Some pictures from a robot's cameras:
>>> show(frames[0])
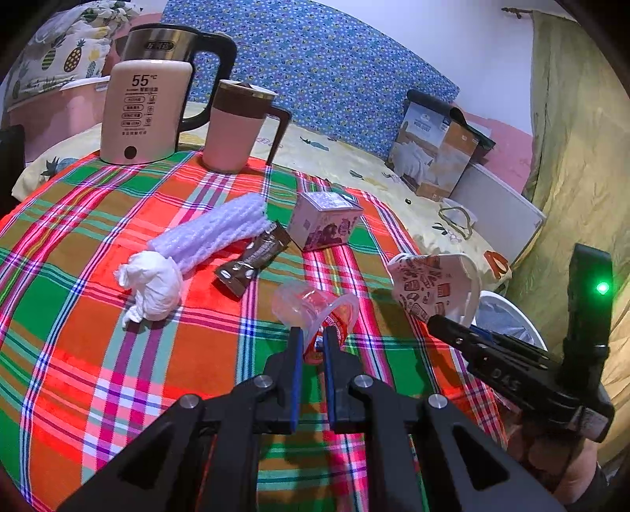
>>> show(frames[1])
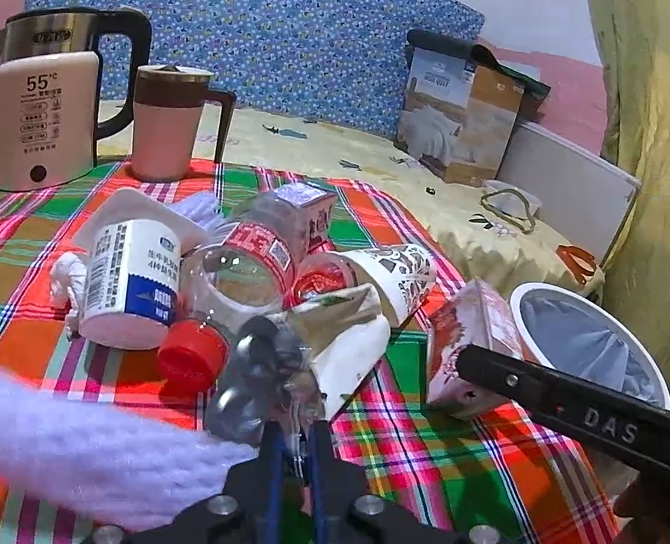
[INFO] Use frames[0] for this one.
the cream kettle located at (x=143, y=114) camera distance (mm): 215
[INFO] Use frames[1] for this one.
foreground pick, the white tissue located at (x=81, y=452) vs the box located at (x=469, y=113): white tissue
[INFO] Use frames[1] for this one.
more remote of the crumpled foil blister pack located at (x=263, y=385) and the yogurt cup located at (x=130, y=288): yogurt cup
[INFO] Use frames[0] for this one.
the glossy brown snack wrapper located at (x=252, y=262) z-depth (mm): 189
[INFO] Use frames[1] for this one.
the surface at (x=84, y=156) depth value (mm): 363
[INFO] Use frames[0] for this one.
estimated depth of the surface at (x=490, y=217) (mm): 1059
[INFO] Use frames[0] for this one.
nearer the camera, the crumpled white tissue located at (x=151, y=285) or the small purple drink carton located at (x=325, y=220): crumpled white tissue
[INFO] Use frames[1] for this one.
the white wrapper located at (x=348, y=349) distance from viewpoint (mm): 201
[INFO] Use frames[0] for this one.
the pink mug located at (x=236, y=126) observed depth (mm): 277
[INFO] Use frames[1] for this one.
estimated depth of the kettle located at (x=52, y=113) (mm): 291
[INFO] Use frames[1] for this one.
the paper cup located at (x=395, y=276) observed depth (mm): 258
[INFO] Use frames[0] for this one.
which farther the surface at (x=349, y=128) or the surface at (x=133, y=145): surface at (x=349, y=128)
